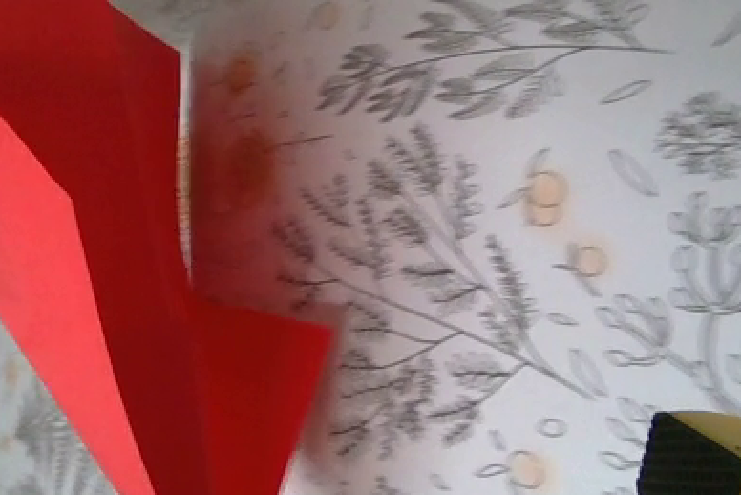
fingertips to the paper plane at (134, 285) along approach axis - 90 millimetres.
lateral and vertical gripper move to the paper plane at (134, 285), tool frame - Left by 35 millimetres and down by 36 millimetres.
